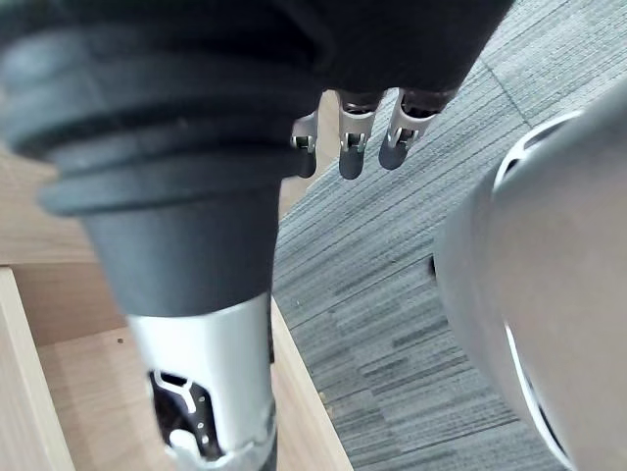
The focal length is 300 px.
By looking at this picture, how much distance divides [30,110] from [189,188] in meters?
0.027

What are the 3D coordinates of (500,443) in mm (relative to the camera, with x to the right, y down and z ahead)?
(342, 343, 513)

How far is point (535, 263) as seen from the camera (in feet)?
0.412

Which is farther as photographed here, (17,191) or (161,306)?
(17,191)

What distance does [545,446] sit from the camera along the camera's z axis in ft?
1.589

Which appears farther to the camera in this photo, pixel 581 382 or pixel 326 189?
pixel 326 189

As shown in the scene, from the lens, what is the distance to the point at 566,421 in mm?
126

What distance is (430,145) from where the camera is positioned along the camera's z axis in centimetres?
56.5

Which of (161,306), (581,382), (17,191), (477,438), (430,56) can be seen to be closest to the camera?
(161,306)

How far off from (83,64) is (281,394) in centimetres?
69.7

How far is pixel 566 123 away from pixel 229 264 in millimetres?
152

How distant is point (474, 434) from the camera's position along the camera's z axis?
530 millimetres

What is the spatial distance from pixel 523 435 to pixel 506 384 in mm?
500

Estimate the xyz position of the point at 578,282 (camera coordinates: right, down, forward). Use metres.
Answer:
(0.102, 0.013, 0.109)

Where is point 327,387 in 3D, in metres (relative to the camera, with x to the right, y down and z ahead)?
(0.049, 0.310, 0.655)

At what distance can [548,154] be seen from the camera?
120 mm

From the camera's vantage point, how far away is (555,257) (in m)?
0.116

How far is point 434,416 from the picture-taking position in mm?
560

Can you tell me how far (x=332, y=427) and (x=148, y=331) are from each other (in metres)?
0.709

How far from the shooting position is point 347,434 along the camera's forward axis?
0.634 metres

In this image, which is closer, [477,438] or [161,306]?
[161,306]

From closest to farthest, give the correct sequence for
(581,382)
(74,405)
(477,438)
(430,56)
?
1. (430,56)
2. (581,382)
3. (74,405)
4. (477,438)

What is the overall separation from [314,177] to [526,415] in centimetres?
57.1
